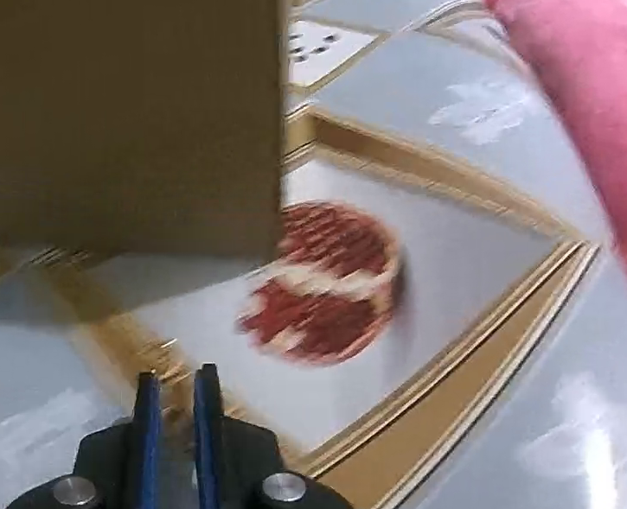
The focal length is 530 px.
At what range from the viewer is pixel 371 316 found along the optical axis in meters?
0.150

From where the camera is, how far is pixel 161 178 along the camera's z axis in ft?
0.467

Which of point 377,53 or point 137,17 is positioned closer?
point 137,17

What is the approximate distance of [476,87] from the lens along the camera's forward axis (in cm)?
21.5

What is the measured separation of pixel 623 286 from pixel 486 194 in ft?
0.184

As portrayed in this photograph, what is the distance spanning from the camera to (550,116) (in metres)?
0.210

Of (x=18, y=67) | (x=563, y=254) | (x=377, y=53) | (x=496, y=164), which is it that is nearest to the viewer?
(x=18, y=67)

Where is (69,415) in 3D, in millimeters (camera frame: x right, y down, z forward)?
(-64, 44, 128)

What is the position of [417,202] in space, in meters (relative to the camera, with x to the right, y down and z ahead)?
(0.035, -0.017, 0.176)

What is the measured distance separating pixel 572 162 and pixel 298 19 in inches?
6.83

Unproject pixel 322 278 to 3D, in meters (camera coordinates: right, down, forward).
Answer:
(0.003, 0.007, 0.161)

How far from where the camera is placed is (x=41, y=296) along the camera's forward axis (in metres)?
0.153

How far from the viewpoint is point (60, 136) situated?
130 mm

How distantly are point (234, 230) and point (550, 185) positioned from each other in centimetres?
11.3

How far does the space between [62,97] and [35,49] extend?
0.60 inches

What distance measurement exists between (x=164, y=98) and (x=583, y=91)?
0.206 meters

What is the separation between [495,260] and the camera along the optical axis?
0.156 meters

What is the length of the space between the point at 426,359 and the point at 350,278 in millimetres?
35

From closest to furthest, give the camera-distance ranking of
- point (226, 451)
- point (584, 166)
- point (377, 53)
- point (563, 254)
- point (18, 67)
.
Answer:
point (226, 451)
point (18, 67)
point (563, 254)
point (584, 166)
point (377, 53)

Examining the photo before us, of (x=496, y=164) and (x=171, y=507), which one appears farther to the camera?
(x=496, y=164)

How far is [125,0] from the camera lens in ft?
0.333

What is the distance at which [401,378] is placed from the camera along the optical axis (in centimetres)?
13.6

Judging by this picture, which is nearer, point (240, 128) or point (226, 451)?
point (226, 451)
